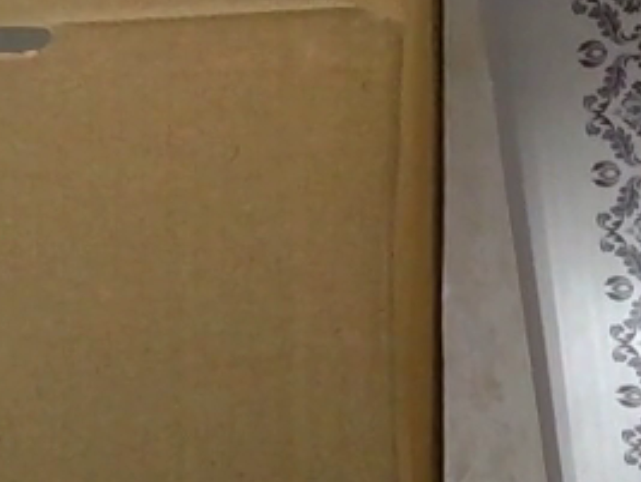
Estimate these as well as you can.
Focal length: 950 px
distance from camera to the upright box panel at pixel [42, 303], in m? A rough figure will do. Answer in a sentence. Seen from the camera, the upright box panel at pixel [42, 303] lies at a depth of 0.15 m.
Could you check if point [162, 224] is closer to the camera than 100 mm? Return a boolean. false
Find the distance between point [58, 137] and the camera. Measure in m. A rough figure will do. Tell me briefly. The distance between the lens and point [58, 137] is 0.15 m.
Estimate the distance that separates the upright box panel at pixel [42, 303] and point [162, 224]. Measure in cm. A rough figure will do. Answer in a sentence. Between the upright box panel at pixel [42, 303] and point [162, 224], the distance is 2 cm.
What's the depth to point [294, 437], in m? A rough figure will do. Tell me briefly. The depth of point [294, 437] is 0.14 m.
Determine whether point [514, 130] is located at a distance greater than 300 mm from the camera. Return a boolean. true
